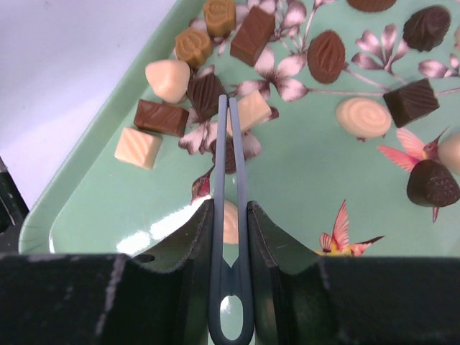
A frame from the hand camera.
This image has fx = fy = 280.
Input: Which side of the cream bar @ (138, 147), right or left, should a spoon go if it must sit between the cream bar and the brown rectangular chocolate @ (251, 39) in the picture?
Output: Right
Input: If the robot shifts sideways to the camera's right, does it go toward or away from the cream bar?
Output: Away from
Input: Which half of the frame is the better place to drop a tool that must not touch the dark chocolate @ (411, 102), right or left?
Output: Left
Input: With the camera turning rightward, would whatever is at the centre of the current view leave the shot later or earlier than the tray @ (103, 204)?
Output: Later
Input: If I nudge the dark chocolate @ (411, 102) closer to the brown rectangular chocolate @ (251, 39), which way does it travel in the photo, left or right?
Output: Left
